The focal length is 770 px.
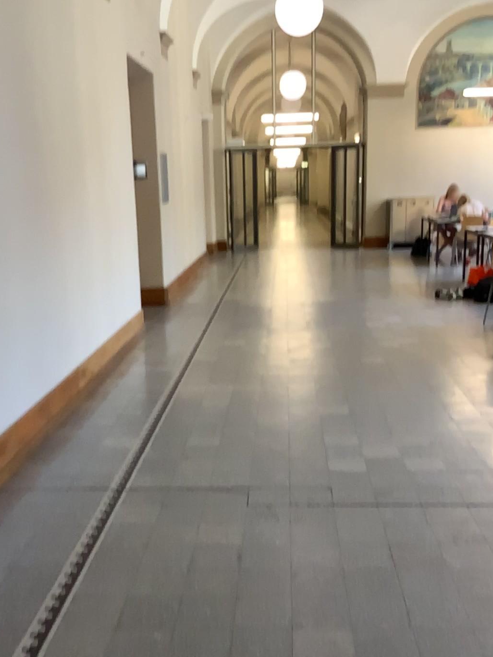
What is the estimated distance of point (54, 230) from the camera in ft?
16.3

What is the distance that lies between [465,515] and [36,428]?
2.49 meters

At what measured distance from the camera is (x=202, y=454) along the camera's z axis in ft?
14.0

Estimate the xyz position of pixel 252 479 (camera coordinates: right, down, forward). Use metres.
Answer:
(0.03, 0.77, 3.90)

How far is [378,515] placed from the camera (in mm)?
3431

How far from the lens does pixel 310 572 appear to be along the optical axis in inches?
116

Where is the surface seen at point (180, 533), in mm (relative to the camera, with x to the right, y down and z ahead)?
(-284, 885, 3306)

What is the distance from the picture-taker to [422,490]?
370 cm

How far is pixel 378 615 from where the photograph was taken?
263 cm

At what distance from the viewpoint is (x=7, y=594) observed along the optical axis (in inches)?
111

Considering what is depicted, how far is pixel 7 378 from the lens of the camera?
13.4 feet

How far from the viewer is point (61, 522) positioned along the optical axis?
3.43 metres

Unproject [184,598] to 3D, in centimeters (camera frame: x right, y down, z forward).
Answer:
(-23, 98, 278)
